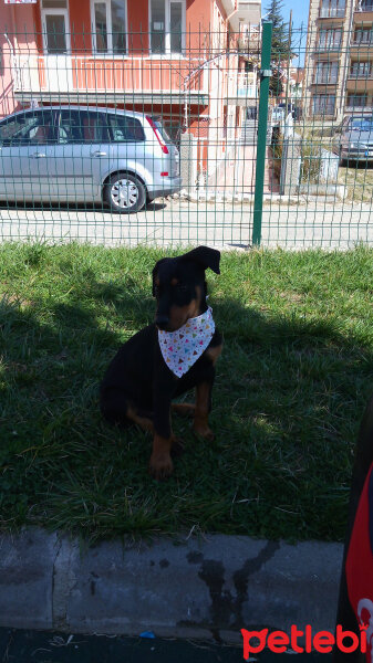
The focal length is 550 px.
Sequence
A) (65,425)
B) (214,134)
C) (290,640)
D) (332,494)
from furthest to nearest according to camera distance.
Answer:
(214,134) → (65,425) → (332,494) → (290,640)

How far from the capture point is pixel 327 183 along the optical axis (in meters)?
7.61

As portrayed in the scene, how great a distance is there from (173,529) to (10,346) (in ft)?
7.18

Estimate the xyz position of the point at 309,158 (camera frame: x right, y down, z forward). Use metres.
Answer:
(1.65, -2.32, 7.36)

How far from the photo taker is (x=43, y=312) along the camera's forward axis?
4.66m

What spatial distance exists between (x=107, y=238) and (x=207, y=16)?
1320 cm

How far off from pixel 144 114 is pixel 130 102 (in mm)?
423

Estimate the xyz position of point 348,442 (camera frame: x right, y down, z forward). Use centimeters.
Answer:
(90, 62, 305)

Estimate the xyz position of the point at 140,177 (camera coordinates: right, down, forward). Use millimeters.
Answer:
(-626, -2079, 7383)

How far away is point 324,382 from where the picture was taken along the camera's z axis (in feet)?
11.9

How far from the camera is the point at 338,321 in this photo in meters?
4.40

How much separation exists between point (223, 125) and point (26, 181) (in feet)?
9.20

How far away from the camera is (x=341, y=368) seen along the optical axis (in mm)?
3793

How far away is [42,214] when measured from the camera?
7363 millimetres

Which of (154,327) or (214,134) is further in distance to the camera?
(214,134)

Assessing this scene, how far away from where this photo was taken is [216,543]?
241 cm

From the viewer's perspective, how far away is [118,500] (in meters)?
2.58

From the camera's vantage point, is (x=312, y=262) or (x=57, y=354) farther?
(x=312, y=262)

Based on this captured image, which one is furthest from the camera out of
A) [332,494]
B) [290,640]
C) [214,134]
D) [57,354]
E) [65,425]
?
[214,134]

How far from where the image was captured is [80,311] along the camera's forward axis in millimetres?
4672

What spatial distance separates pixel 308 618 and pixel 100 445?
138 cm

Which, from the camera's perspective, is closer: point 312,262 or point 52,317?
point 52,317

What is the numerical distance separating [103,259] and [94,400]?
2.66 m
